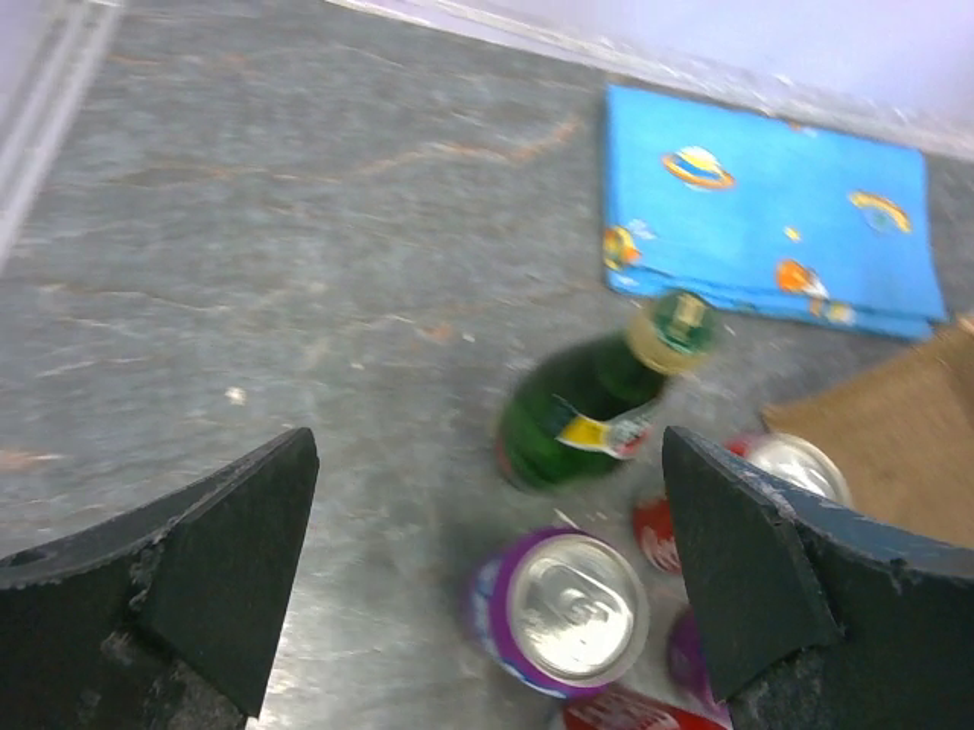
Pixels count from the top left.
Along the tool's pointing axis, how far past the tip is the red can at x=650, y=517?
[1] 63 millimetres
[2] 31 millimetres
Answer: 1
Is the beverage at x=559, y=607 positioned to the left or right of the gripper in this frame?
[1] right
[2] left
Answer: 1
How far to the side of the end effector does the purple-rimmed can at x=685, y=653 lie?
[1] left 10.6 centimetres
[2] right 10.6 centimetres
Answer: 2
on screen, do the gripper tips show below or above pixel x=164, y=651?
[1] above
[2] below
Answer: 1
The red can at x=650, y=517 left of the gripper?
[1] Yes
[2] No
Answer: 2
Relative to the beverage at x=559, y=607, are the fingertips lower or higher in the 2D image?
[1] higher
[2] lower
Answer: 1
